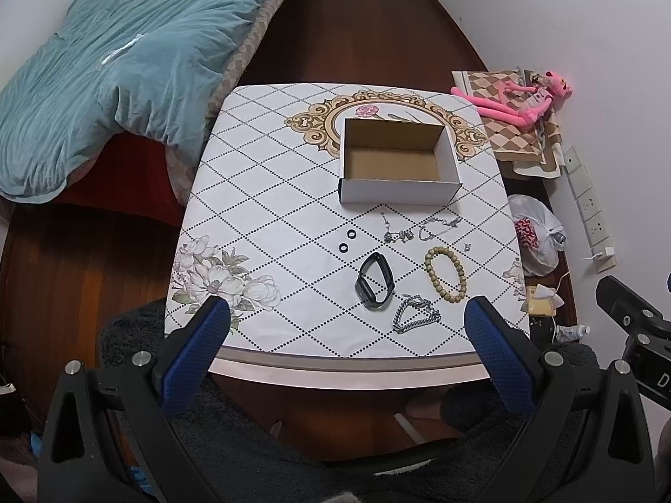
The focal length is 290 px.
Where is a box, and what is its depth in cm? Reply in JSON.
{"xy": [391, 160], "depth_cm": 49.3}
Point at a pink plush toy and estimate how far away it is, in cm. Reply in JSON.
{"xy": [551, 86], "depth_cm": 74.1}
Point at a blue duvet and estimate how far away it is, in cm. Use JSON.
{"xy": [192, 0], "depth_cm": 59.4}
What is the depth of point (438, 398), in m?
0.56
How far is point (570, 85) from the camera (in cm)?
70.4
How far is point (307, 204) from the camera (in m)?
0.45
